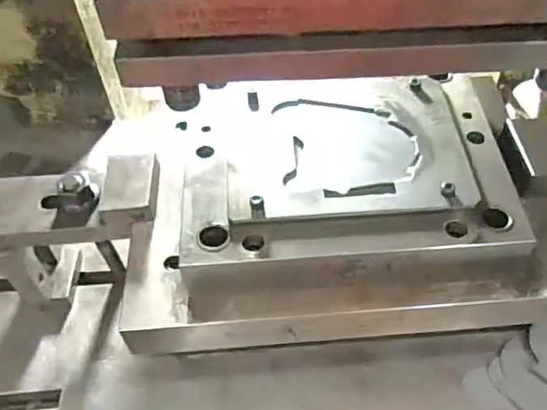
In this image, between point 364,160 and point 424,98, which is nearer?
point 364,160

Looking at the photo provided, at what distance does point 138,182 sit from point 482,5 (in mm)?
383

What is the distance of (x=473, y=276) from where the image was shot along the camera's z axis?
1.671 feet

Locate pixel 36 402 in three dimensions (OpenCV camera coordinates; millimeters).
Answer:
(-273, 230, 658)

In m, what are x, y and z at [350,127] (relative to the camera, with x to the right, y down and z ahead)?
(0.081, -0.080, 0.593)

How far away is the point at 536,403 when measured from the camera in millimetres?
569

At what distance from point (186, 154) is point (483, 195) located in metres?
0.30

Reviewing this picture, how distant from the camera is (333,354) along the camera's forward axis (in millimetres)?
615

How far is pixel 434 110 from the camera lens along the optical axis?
60.4cm

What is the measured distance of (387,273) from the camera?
20.14 inches

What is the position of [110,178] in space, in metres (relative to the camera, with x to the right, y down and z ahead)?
(-0.166, -0.026, 0.603)

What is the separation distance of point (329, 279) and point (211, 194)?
139 mm

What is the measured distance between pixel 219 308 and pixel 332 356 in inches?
6.70

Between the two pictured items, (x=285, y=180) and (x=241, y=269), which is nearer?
(x=241, y=269)

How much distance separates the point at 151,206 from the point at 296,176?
6.31 inches

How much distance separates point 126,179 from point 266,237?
0.588ft

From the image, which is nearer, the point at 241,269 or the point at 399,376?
the point at 241,269

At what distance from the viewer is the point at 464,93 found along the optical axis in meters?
0.63

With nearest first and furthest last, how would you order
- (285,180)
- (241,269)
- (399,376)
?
(241,269), (285,180), (399,376)

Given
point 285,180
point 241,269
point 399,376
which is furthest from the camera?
point 399,376

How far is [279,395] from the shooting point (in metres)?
0.59

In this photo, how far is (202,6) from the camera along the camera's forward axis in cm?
32.0

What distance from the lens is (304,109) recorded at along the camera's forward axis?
60.9 centimetres
